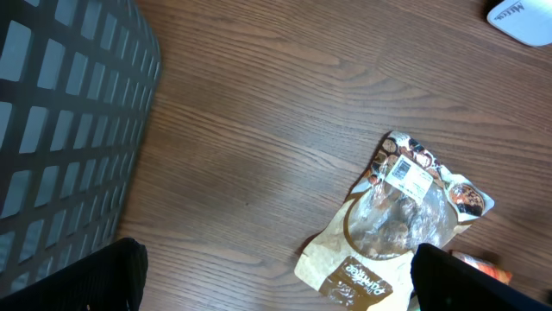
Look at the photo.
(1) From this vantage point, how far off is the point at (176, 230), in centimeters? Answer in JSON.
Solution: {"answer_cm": 37}
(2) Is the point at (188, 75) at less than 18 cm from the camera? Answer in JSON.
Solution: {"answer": false}
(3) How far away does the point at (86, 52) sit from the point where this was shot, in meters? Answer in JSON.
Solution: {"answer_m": 0.18}
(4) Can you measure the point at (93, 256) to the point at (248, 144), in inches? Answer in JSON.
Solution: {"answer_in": 12}
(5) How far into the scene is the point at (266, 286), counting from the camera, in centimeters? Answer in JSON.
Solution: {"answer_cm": 38}
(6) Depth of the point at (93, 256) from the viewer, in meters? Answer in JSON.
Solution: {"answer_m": 0.08}
